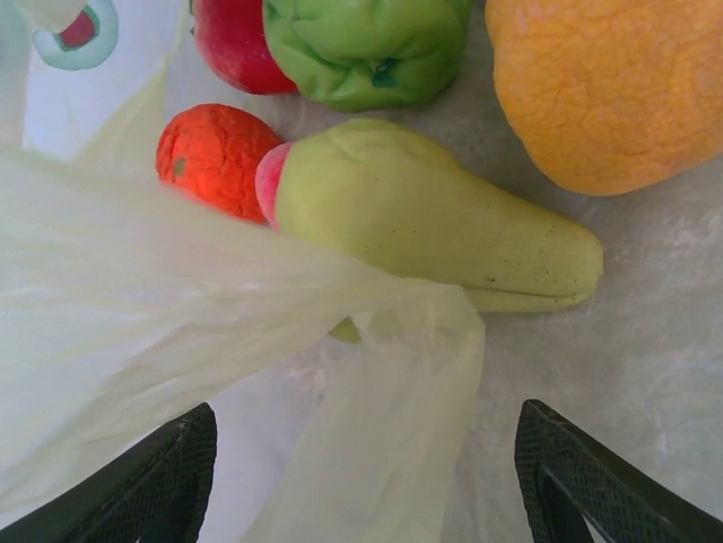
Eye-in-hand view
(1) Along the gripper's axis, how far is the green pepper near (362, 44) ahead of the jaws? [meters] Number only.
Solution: 0.079
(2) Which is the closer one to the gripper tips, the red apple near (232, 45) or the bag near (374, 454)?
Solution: bag
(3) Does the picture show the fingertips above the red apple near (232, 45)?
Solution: no
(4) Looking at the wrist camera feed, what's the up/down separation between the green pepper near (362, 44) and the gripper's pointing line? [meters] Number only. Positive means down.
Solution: -0.073
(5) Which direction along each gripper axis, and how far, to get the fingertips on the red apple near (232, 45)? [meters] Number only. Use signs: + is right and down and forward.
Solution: (-0.058, -0.073, 0.146)
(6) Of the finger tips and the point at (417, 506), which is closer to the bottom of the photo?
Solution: the point at (417, 506)
